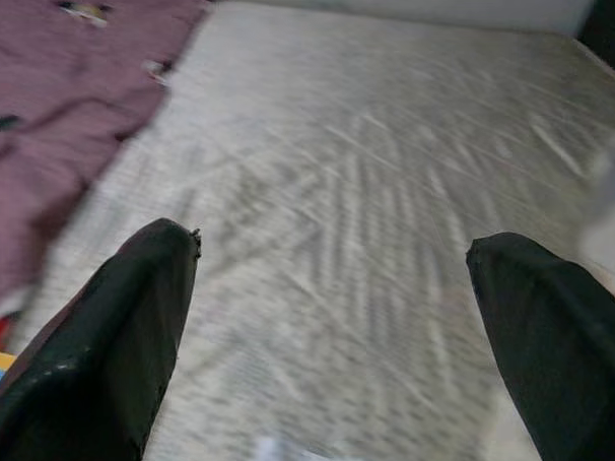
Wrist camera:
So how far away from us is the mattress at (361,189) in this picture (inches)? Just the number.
25.3

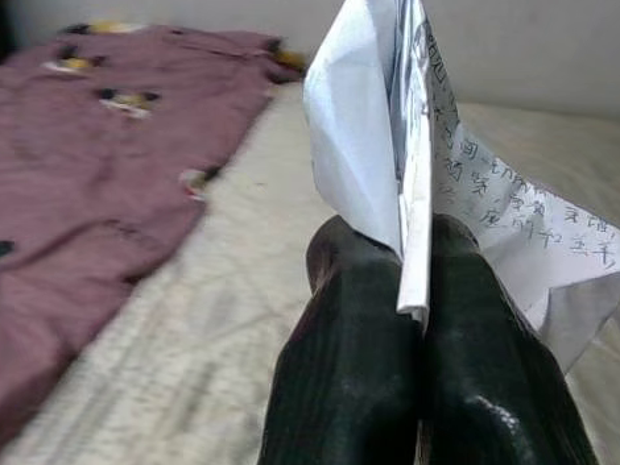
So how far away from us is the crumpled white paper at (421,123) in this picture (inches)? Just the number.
3.1

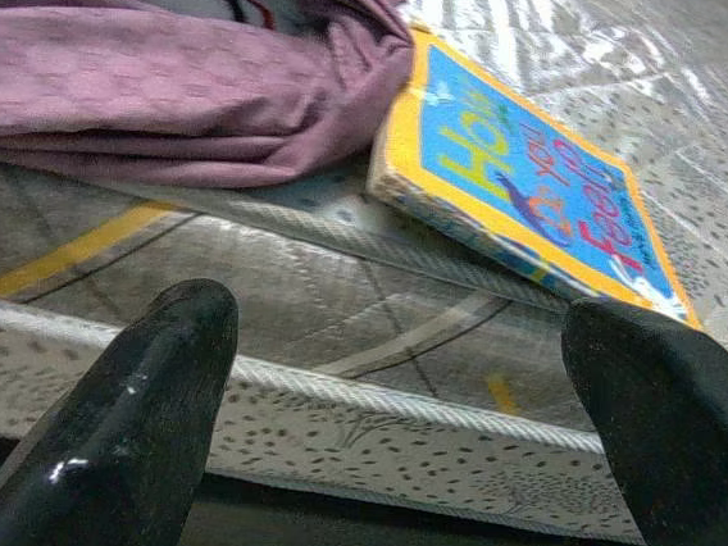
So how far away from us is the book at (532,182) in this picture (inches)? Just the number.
10.5

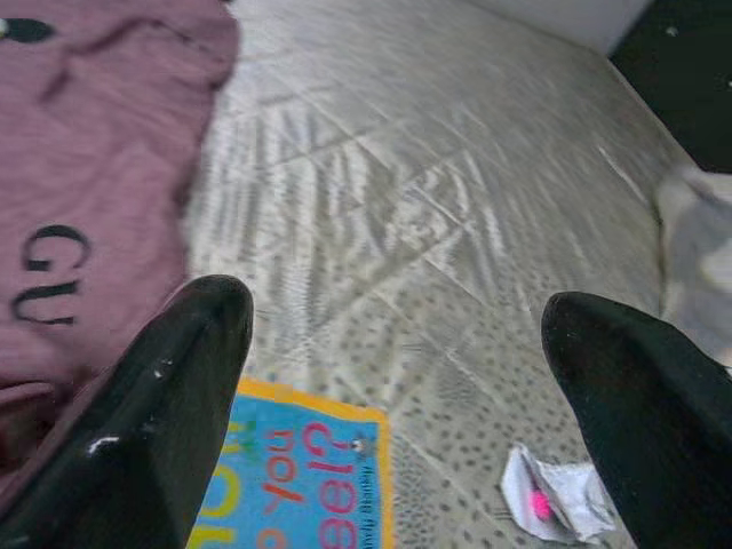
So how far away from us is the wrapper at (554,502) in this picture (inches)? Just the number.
15.2

